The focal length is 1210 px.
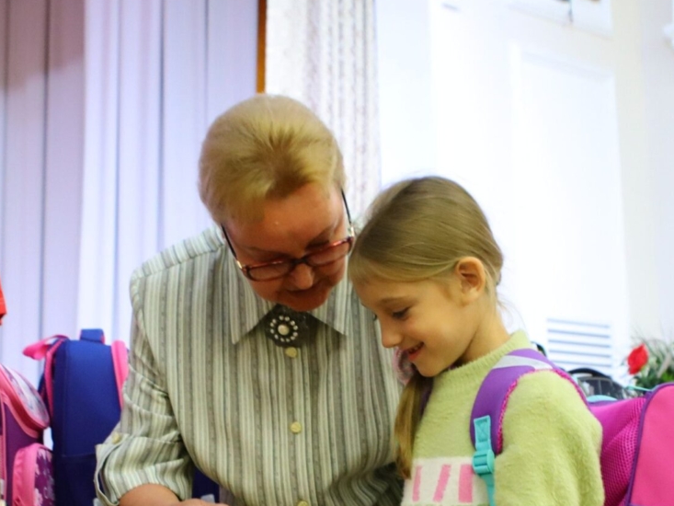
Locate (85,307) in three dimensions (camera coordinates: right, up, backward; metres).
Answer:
(-1.03, -0.22, -4.93)

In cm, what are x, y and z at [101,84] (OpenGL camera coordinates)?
(-99, 71, -511)

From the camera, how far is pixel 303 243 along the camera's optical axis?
1.32 meters

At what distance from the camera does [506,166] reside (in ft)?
17.7

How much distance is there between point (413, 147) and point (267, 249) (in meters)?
3.84

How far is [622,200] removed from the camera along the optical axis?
6.19m

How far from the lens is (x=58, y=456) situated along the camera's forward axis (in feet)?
6.49

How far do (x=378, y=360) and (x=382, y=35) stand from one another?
396 centimetres

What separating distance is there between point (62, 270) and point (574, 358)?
238cm

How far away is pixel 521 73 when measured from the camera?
5.66 metres

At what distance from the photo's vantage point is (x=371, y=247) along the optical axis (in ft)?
4.20

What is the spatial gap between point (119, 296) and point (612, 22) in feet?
9.83

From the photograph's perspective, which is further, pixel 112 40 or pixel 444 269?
pixel 112 40

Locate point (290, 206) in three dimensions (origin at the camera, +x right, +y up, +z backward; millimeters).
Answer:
(-50, 49, -1285)

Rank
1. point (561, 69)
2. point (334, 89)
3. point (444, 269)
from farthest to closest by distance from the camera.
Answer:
point (561, 69) > point (334, 89) > point (444, 269)

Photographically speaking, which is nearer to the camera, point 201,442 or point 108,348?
point 201,442

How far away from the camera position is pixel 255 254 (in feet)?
4.38

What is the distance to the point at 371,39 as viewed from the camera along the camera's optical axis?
5.05m

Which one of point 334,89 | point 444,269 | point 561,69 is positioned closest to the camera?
point 444,269

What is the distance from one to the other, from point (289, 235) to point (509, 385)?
0.28 metres

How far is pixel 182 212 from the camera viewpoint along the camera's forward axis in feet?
16.5

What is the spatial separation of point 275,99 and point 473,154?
3.97m

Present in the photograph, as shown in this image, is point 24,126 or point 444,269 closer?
point 444,269
